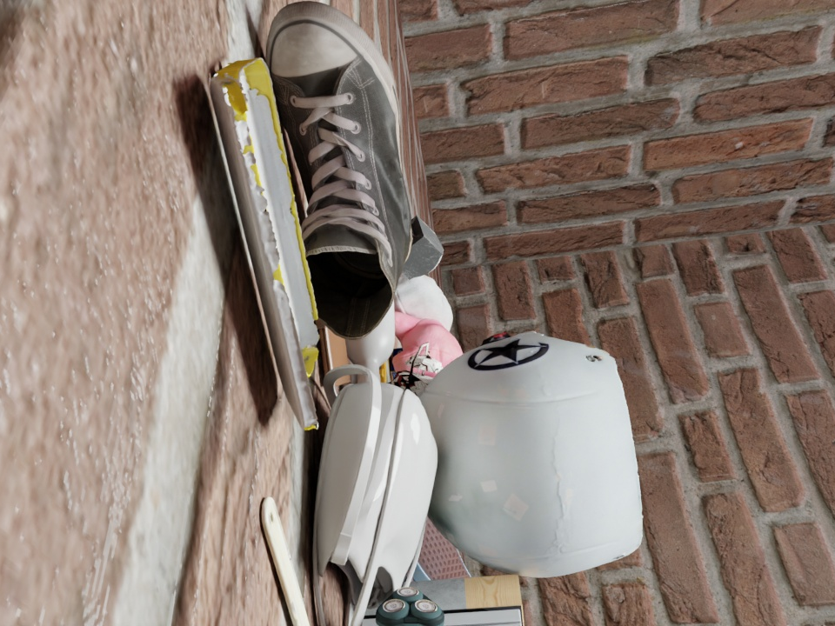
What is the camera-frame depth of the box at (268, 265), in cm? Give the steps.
Edges: (233, 61), (312, 428)
Real span across the line of sight ≈ 22.8 cm
Span in pixels = √((312 − 233)² + (428 − 61)²) = 375 px
Focal length ≈ 800 px
Distance from the camera = focal length × real span ÷ span in pixels = 800 × 22.8 ÷ 375 = 48.6 cm
